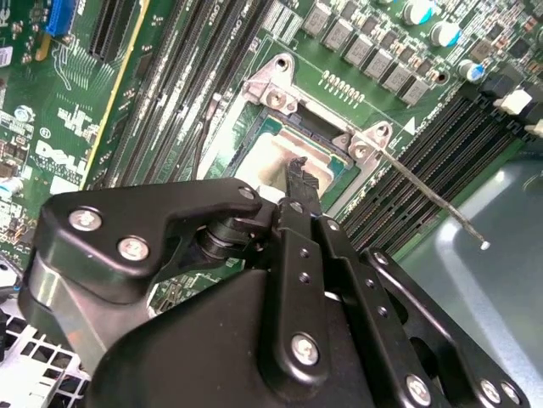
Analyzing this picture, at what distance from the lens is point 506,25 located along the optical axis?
13.4 centimetres

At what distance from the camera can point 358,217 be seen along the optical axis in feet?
0.597

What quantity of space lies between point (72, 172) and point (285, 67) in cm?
12.2

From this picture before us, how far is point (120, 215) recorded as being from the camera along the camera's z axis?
0.077 meters

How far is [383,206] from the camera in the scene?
0.583 feet

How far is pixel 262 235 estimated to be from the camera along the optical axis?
0.117m

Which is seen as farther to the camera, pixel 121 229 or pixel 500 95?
pixel 500 95

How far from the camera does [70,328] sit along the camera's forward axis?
2.61 inches

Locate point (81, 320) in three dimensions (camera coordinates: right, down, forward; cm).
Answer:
(-3.6, 2.3, 6.4)

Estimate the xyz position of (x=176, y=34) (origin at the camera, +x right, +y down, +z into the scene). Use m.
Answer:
(-0.039, -0.068, 0.137)

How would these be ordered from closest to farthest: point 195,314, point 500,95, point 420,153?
point 195,314 → point 500,95 → point 420,153

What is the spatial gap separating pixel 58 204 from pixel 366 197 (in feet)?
0.468

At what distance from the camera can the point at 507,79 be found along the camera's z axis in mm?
127

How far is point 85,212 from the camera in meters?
0.073

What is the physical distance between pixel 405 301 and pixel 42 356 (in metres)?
0.258

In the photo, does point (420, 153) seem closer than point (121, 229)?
No

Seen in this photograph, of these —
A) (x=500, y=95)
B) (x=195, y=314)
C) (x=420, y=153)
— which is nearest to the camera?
(x=195, y=314)

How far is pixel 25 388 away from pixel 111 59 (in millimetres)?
221

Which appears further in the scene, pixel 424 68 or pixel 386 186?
pixel 386 186

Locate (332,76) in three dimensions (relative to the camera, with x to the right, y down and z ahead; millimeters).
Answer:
(27, -54, 145)

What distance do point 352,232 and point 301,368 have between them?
0.441 ft

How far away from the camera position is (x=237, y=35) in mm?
138

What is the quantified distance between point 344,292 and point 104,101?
0.135 meters
